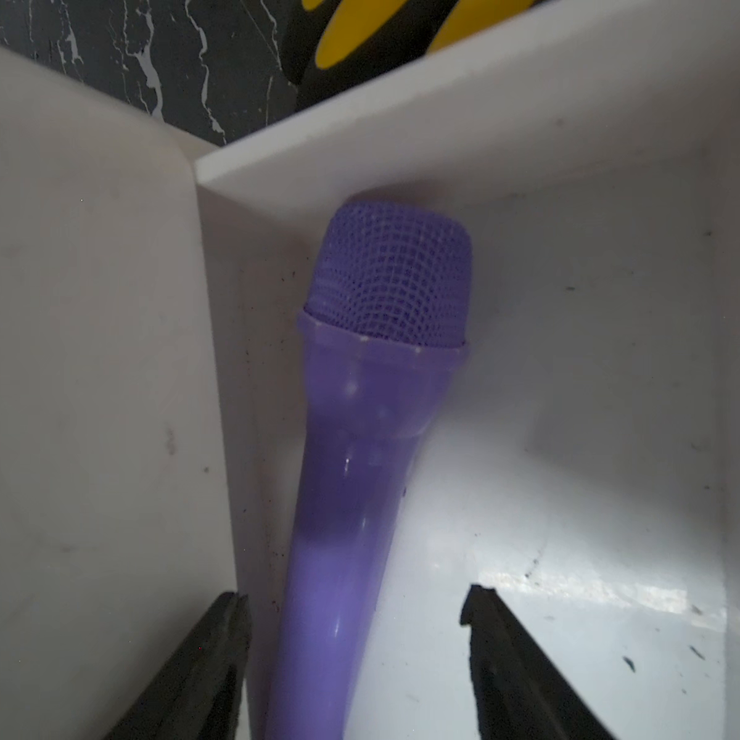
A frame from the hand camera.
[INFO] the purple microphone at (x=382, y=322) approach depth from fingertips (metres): 0.035
